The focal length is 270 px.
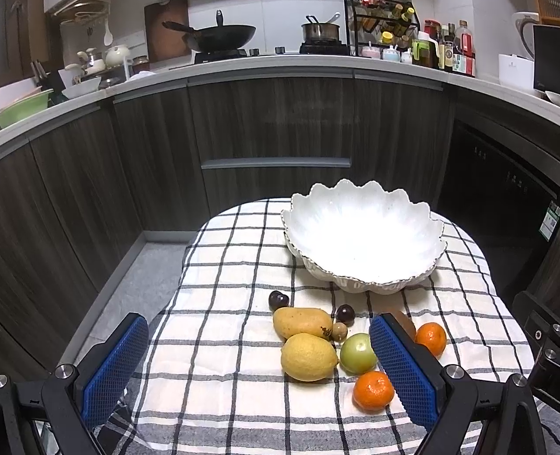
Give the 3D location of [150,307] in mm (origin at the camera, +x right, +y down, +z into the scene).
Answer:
(-518, 323, 958)

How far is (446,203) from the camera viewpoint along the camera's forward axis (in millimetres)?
932

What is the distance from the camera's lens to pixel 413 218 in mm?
477

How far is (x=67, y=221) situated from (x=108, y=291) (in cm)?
37.7

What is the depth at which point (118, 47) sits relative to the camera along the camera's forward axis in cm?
106.7

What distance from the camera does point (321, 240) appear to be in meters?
0.494

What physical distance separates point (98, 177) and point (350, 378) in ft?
3.561

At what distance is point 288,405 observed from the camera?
252 millimetres

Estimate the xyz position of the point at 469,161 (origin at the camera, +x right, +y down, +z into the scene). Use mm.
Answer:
(658, -232, 742)

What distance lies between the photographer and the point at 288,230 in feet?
1.448

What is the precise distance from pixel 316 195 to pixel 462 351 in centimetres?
39.0

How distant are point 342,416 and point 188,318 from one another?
248 mm

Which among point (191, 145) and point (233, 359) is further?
point (191, 145)

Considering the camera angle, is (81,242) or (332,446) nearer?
(332,446)

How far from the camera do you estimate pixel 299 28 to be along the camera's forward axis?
114.1 cm

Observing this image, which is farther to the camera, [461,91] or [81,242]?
[81,242]

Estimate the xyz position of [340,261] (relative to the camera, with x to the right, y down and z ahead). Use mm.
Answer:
(103, 56, 444)

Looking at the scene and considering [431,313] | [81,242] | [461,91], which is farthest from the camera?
[81,242]

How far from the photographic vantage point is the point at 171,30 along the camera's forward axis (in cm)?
112.2

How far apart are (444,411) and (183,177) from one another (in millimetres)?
1147

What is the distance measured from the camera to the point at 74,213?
762 mm

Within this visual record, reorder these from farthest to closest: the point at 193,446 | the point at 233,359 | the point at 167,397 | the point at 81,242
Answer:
the point at 81,242 > the point at 233,359 > the point at 167,397 > the point at 193,446

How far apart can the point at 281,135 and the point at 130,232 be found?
2.706 feet
